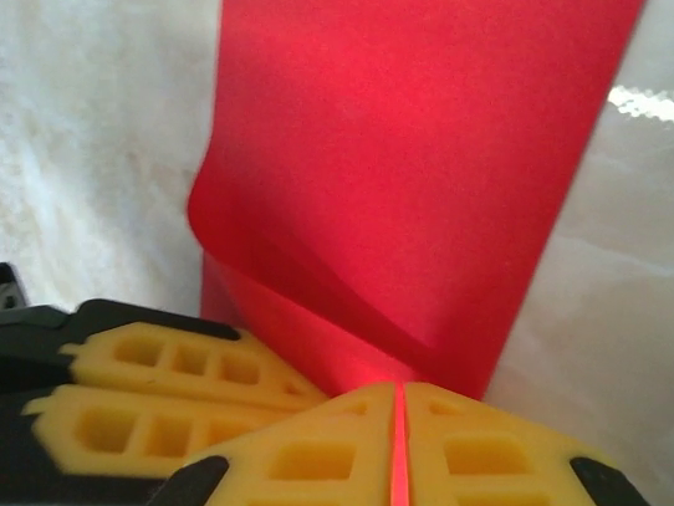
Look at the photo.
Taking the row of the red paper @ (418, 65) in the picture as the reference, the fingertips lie below it.
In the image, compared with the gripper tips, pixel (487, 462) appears lower.
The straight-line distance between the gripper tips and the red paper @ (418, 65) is 2.5 inches.
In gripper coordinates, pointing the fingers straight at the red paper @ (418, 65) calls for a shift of 0.1 inches to the right and 2.3 inches up.
